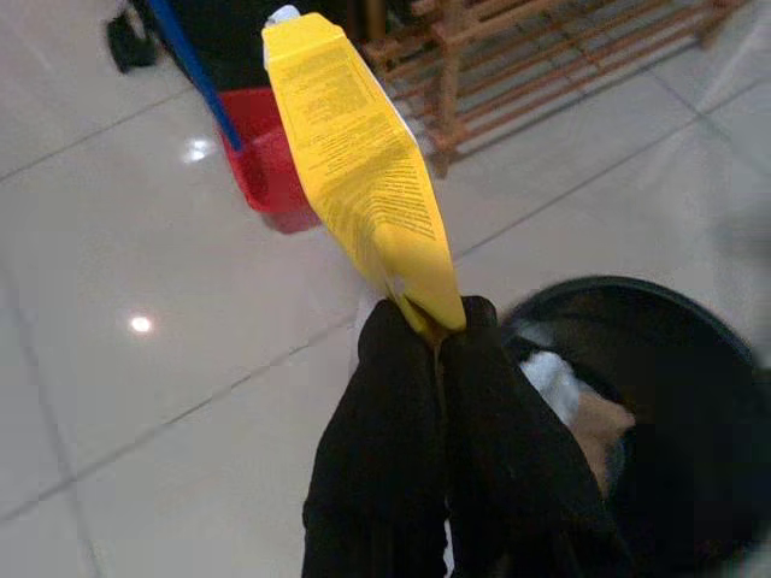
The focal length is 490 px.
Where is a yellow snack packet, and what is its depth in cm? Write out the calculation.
Location: (359, 165)
Opposite edges: (309, 201), (422, 158)
Apparent size = √((422 − 309)² + (201 − 158)²) = 121 px
Real size ≈ 3.2 cm
Distance = focal length × real size / apparent size = 490 × 3.2 / 121 = 13.0 cm
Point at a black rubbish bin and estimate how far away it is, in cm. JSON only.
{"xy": [681, 354], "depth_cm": 46.7}
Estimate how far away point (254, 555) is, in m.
0.610
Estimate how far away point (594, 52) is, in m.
0.828
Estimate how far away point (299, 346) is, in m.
0.701
